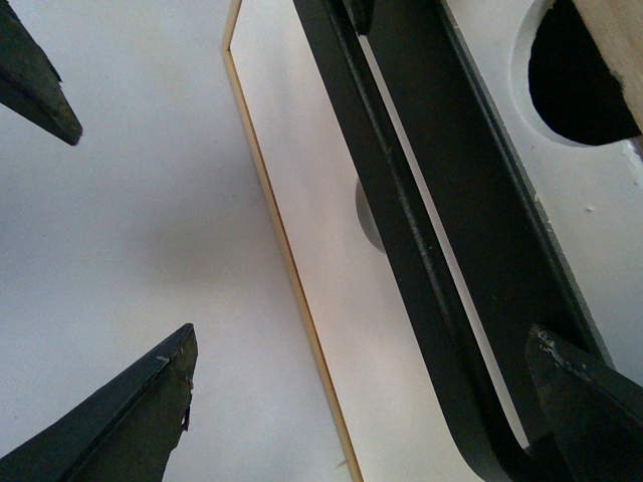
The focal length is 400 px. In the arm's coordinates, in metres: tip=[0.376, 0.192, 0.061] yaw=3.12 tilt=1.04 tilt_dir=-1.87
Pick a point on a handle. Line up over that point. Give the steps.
Handle: at (411, 261)
Spot straight below the gripper: (223, 388)
Offset right in the image ≈ 0.006 m
Offset up in the image ≈ 0.014 m
Image right, in the arm's axes = (cos(yaw), sin(yaw)) = (cos(3.12), sin(3.12)) = (-1.000, 0.022)
Image up, in the arm's axes = (-sin(yaw), cos(yaw)) = (-0.022, -1.000)
Move = offset right × image right + offset up × image up = 0.006 × (-1.000, 0.022) + 0.014 × (-0.022, -1.000) = (-0.006, -0.014) m
Target = tip + move = (0.376, 0.192) + (-0.006, -0.014) = (0.370, 0.178) m
Length of the move = √((-0.006)² + (-0.014)²) = 0.015 m
Lined up to begin with (within 0.02 m)? 0.015 < 0.02, so yes
